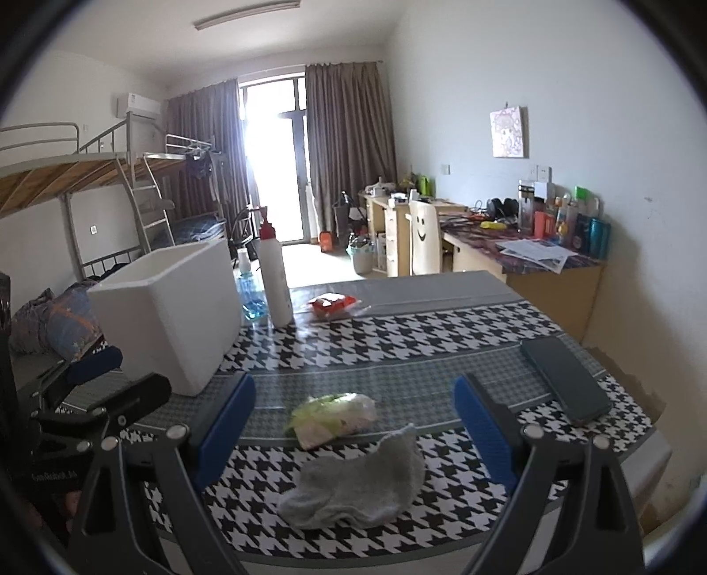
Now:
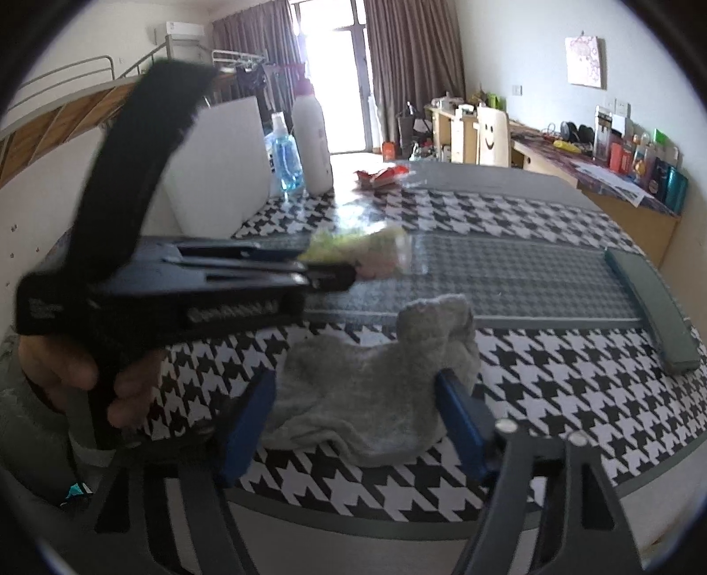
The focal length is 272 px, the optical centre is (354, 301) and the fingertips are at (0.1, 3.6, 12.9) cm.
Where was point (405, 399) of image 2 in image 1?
[383, 486]
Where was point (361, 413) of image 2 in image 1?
[358, 499]
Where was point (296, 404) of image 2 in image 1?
[317, 501]
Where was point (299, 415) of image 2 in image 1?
[322, 507]
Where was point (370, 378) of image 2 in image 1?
[358, 478]
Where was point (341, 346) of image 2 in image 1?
[335, 462]
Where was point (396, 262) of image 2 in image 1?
[365, 416]
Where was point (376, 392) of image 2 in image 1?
[364, 486]
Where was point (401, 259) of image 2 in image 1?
[368, 415]
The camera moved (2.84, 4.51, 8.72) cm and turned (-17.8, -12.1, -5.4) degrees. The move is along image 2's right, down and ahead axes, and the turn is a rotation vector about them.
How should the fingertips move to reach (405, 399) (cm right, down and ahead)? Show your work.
In image 1: (383, 486)
Lens distortion: too large to triangulate
Depth: about 12.1 cm
Right of the camera: about 2.4 cm
Down from the camera: about 4.6 cm
Offset = (right, down, depth) - fingertips = (2.4, 4.6, 12.1) - (0.1, 3.6, 12.9) = (2.3, 1.0, -0.8) cm
Between the fingers? maybe
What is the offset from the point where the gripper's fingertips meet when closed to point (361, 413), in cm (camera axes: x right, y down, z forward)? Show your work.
In image 1: (358, 499)
Lens distortion: too large to triangulate
Depth: about 12.3 cm
Right of the camera: about 0.3 cm
Down from the camera: about 5.4 cm
Offset = (right, down, depth) - fingertips = (0.3, 5.4, 12.3) - (0.1, 3.6, 12.9) = (0.2, 1.8, -0.6) cm
Between the fingers? maybe
